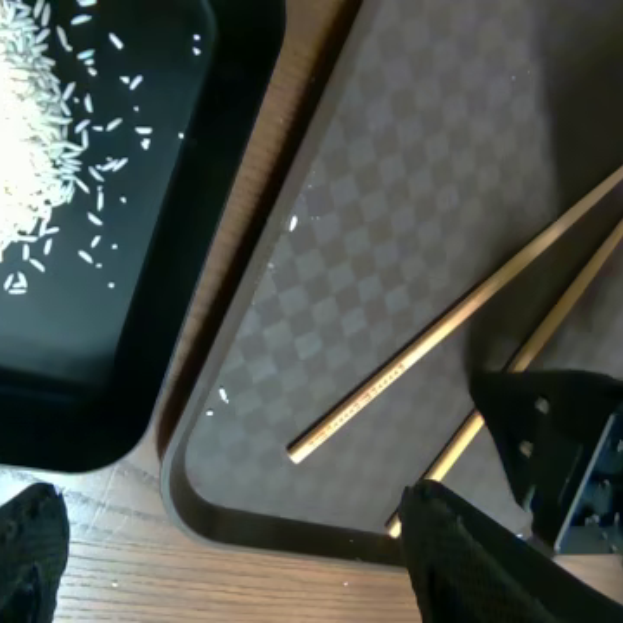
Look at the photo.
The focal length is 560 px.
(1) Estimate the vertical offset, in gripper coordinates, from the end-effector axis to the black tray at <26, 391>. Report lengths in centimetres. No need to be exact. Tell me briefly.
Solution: Shift 6 centimetres down.
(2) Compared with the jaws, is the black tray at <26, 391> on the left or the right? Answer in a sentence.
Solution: To grasp the black tray at <26, 391>, the jaws have to slide left.
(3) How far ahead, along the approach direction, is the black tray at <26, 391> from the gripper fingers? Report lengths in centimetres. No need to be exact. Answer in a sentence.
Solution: In the pointing direction, the distance still to close between the jaws and the black tray at <26, 391> is 12 centimetres.
